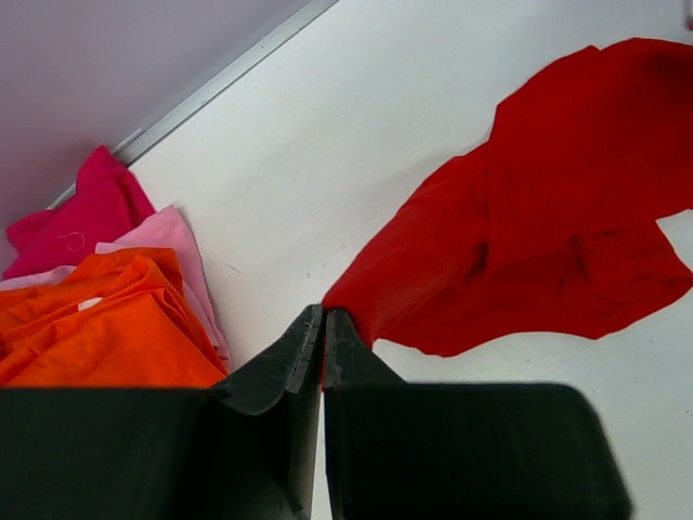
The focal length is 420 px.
The cloth @ (541, 239) is at a depth of 15.9 inches.
For the pale pink t-shirt @ (173, 243) versus the orange t-shirt @ (96, 326), closer to the camera is the orange t-shirt.
The straight-line distance between the folded magenta t-shirt @ (81, 212) and the pale pink t-shirt @ (173, 243) is 4.4 inches.
The actual distance between the orange t-shirt @ (96, 326) and the cloth @ (541, 239) is close to 16.7 inches.
The camera is separated from the folded magenta t-shirt @ (81, 212) by 19.1 inches.
Measured from the camera, the surface at (127, 358) is 15.6 inches away.
The surface at (82, 50) has a depth from the camera of 15.5 inches.
